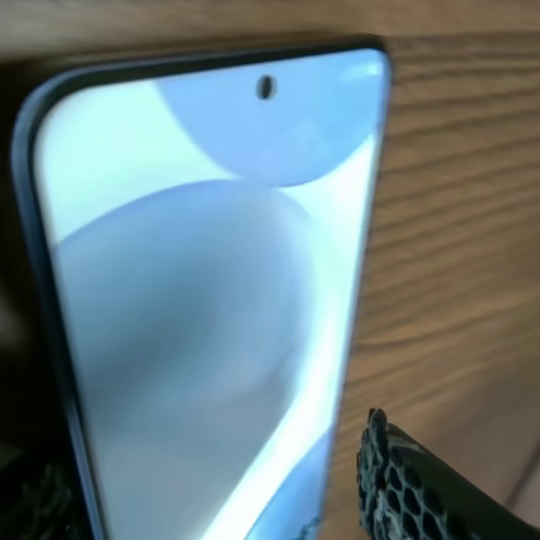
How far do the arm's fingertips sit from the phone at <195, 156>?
Around 5.6 cm, I'd say.
